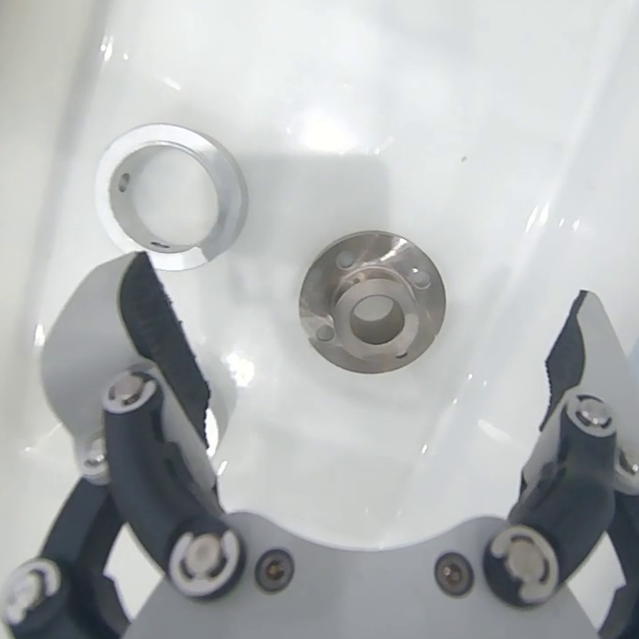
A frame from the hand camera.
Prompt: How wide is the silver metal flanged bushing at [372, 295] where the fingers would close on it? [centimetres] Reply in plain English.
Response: The silver metal flanged bushing at [372, 295] is approximately 5.5 centimetres in width.

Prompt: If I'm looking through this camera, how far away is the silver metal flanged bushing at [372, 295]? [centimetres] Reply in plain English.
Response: Seen from the camera, the silver metal flanged bushing at [372, 295] lies at a depth of 14.9 centimetres.

